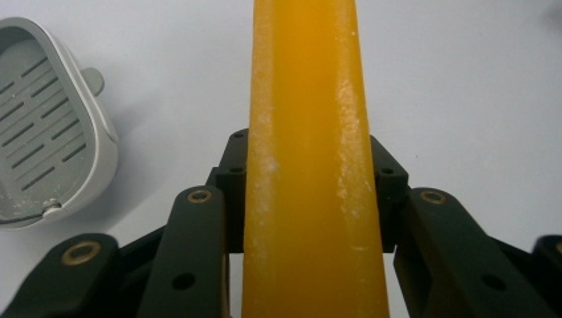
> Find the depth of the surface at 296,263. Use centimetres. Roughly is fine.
About 7 cm.
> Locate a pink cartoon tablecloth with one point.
No pink cartoon tablecloth visible.
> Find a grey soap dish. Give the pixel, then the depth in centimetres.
51,125, 18 cm
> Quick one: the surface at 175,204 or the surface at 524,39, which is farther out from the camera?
The surface at 524,39.
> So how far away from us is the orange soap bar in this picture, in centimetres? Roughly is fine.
About 7 cm.
